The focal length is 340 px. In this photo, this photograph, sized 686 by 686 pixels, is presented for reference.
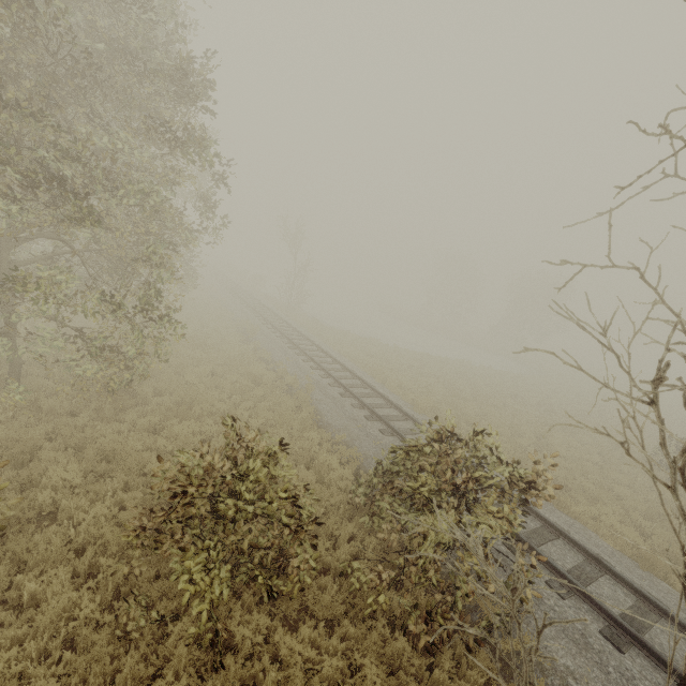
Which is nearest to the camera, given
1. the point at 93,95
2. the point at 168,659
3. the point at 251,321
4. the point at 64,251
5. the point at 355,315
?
the point at 168,659

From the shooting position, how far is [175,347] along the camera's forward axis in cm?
1520

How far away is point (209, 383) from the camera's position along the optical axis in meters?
12.9

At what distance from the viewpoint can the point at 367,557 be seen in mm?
7223

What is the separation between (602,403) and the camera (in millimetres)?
29500

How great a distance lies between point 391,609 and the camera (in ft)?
20.6

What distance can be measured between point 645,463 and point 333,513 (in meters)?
17.4

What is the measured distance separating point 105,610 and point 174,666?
4.10 feet

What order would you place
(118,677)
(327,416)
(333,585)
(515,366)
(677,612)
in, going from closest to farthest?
1. (677,612)
2. (118,677)
3. (333,585)
4. (327,416)
5. (515,366)

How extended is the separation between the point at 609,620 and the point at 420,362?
19770 millimetres

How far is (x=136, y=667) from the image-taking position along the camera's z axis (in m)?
4.36

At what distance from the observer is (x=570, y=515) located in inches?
413

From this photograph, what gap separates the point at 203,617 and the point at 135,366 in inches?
274

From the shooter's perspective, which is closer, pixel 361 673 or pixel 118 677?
pixel 118 677

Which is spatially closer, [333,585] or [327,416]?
[333,585]

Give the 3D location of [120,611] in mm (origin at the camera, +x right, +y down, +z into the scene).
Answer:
(-3214, 3880, 4957)

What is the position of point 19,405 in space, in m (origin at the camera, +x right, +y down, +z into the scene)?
(-8.41, 1.63, 8.93)

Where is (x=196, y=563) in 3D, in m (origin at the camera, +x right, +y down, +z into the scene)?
(-1.83, 2.76, 4.30)

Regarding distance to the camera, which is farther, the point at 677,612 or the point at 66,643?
the point at 66,643

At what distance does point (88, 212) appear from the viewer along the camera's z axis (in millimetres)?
5879

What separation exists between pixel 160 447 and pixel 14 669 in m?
4.84

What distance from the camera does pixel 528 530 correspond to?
880cm
